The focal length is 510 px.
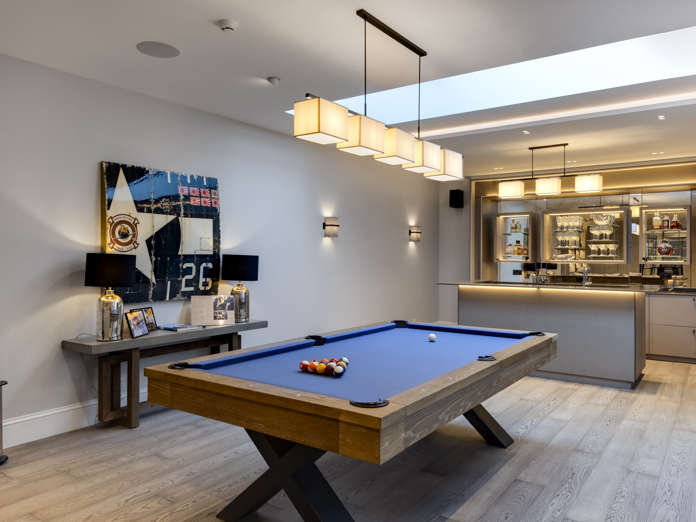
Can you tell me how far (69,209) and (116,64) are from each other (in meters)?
1.13

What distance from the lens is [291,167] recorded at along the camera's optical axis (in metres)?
5.82

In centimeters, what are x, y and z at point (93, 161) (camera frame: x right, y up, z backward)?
(-199, 77, -404)

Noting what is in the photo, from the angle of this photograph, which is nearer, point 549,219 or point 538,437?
point 538,437

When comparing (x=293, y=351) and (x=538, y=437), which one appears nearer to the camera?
(x=293, y=351)

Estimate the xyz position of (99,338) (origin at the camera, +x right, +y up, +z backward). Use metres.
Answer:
(-1.83, -0.57, -3.81)

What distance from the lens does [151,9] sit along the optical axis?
9.29 feet

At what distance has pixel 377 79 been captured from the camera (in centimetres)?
397

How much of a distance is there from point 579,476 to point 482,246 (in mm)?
5520

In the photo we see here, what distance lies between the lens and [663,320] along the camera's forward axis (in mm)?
6574

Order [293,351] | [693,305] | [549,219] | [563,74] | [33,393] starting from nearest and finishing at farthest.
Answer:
[293,351] → [33,393] → [563,74] → [693,305] → [549,219]

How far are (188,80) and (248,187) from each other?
1.47m

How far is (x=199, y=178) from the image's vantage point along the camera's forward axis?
15.7 feet

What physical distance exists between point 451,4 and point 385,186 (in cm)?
456

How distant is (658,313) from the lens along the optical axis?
21.6ft

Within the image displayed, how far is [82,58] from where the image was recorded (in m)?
3.58

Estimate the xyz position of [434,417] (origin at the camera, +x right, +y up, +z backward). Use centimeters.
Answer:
(35, -64, -209)

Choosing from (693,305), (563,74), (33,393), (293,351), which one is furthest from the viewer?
(693,305)

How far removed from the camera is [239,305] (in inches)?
189

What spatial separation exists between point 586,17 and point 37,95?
3.67 m

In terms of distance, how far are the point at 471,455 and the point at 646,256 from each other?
5.08m

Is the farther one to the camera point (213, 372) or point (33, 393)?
point (33, 393)

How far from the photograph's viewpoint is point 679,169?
6.76 metres
